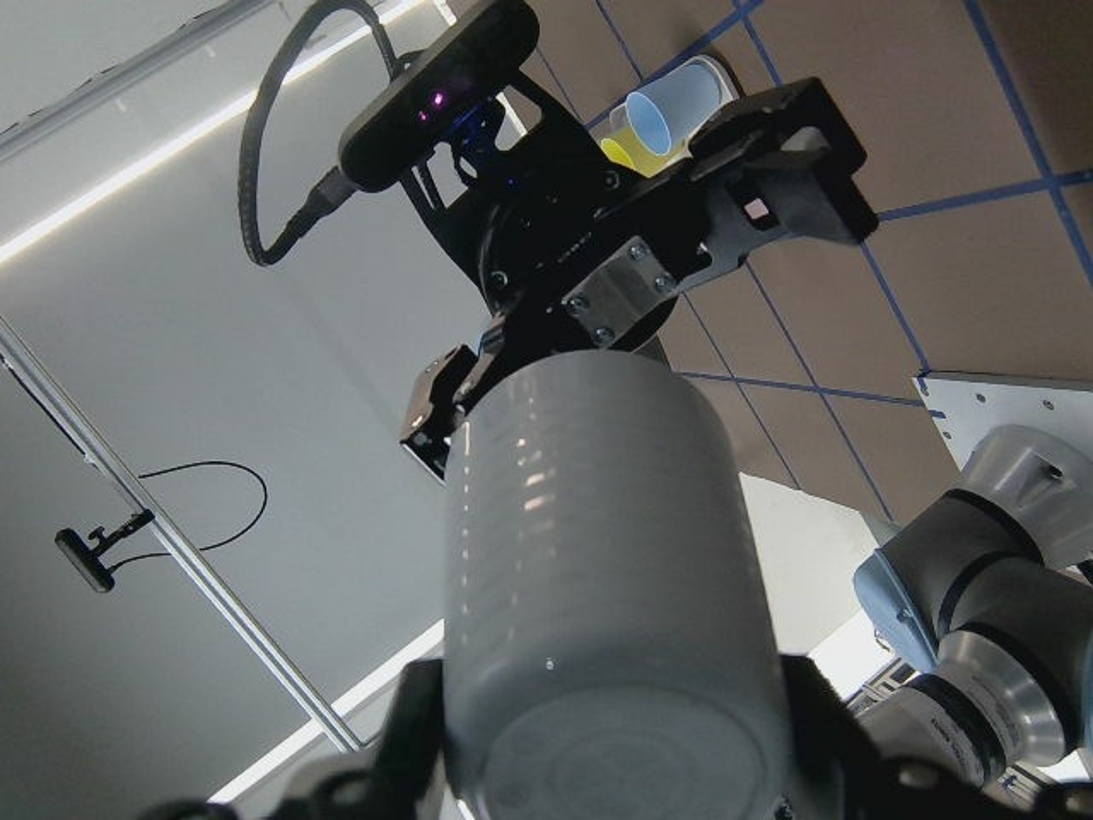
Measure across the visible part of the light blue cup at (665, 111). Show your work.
Physical span ~ 10.4 cm
Edge pixels: (635, 132), (716, 78)
Span in pixels = sqrt((716 - 635)**2 + (132 - 78)**2) = 97 px
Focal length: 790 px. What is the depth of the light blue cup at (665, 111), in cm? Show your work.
Distance from the camera = focal length * physical span / span in pixels = 790 * 10.4 / 97 = 84.7 cm
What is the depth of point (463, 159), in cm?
28.3
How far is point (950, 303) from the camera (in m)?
0.780
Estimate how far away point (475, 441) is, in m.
0.176
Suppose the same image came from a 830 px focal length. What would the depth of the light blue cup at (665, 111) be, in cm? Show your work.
Distance from the camera = focal length * physical span / span in pixels = 830 * 10.4 / 97 = 89.0 cm
